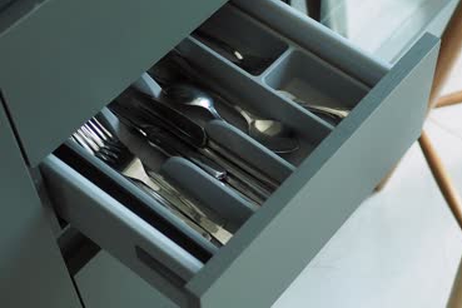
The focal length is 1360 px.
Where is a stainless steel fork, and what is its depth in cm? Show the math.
Position in the image: (145, 178)
Edge pixels: (80, 128), (227, 241)
Span in the image = √((227 - 80)² + (241 - 128)²) = 185 px
Actual span ≈ 18.5 cm
Depth = focal length · actual span / span in the image = 1360 · 18.5 / 185 = 136.0 cm
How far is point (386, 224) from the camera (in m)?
1.933
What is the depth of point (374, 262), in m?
1.891
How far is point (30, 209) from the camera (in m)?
1.272
